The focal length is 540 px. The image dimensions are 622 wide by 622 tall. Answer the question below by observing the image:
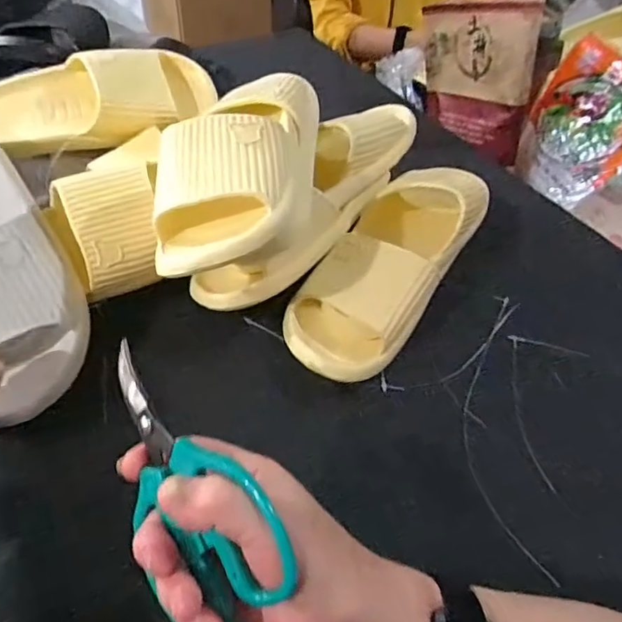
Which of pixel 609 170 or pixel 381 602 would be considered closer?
pixel 381 602

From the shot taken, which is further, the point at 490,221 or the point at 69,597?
the point at 490,221

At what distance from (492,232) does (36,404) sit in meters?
0.62

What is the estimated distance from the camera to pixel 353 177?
515 mm

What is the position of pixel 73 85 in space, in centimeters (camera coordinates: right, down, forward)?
(-25.1, -23.8, 55.7)

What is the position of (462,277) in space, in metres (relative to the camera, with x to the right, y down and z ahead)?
(0.225, -0.050, 0.822)

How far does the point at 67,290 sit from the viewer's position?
0.43m

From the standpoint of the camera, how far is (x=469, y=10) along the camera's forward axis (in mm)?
710

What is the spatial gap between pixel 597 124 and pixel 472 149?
16.3 cm

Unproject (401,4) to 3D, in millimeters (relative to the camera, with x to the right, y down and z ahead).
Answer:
(234, -802, 1421)

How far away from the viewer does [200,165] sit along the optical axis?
0.40 m

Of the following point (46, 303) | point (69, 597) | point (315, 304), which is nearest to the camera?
point (69, 597)

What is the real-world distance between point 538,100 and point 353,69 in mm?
516

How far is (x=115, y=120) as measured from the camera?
1.721 ft

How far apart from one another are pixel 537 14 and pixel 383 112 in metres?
0.27

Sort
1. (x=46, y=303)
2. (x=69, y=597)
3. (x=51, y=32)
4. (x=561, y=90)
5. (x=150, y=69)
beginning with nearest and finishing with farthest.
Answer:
1. (x=69, y=597)
2. (x=46, y=303)
3. (x=150, y=69)
4. (x=51, y=32)
5. (x=561, y=90)

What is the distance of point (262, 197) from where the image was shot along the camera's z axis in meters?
0.38

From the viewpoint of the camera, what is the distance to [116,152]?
0.54m

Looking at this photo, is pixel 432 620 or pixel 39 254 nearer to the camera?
pixel 432 620

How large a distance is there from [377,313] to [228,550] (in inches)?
9.82

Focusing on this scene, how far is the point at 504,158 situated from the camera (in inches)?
28.88

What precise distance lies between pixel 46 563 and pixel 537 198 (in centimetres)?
65.8

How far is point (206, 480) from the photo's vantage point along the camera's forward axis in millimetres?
246
